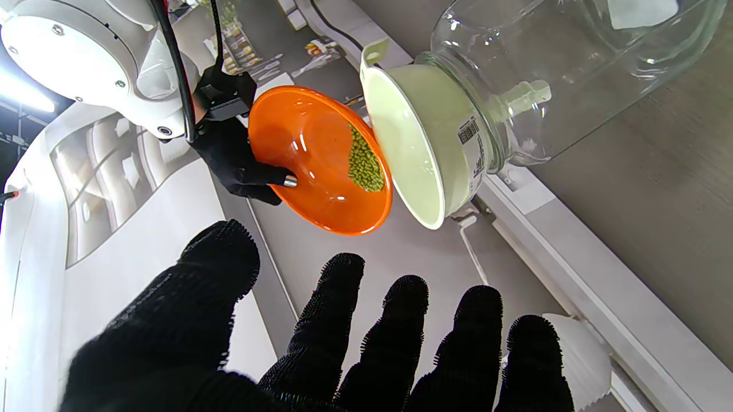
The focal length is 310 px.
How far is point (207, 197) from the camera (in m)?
0.595
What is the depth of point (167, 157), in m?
0.677
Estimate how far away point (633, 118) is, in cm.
26.6
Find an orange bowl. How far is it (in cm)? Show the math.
Position in the image: (301, 121)
Edges: (281, 86), (364, 233)
Apparent size = √((364 - 281)² + (233 - 86)²) = 169 px
Actual size ≈ 16.6 cm
Distance = focal length × actual size / apparent size = 310 × 16.6 / 169 = 30.4 cm
